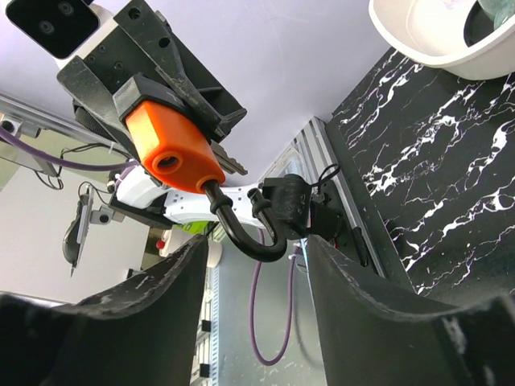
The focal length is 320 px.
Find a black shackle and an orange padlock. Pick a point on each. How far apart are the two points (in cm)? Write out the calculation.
Black shackle: at (241, 233), depth ≈ 12.3 cm
Orange padlock: at (172, 151), depth ≈ 11.5 cm
Difference in the image plane ≈ 4.0 cm
Depth difference = 12.3 - 11.5 = 0.8 cm
Total distance = √(difference in the image plane² + depth difference²) = √(4.0² + 0.8²) = 4.1 cm
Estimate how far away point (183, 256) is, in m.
0.11
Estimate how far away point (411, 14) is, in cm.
53.4
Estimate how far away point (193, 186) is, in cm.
13.6
